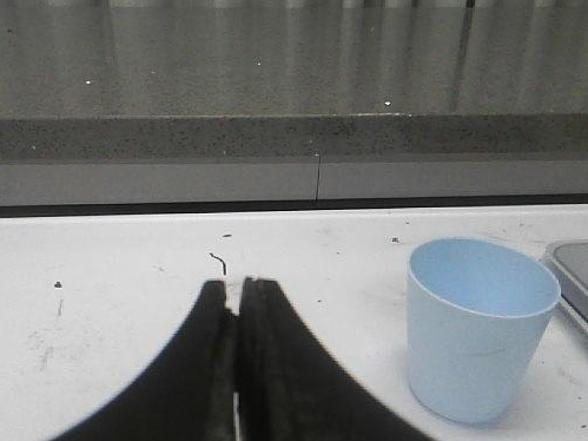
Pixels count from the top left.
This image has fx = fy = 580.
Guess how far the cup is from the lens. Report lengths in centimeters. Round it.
about 28 cm
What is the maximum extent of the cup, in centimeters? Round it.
about 10 cm
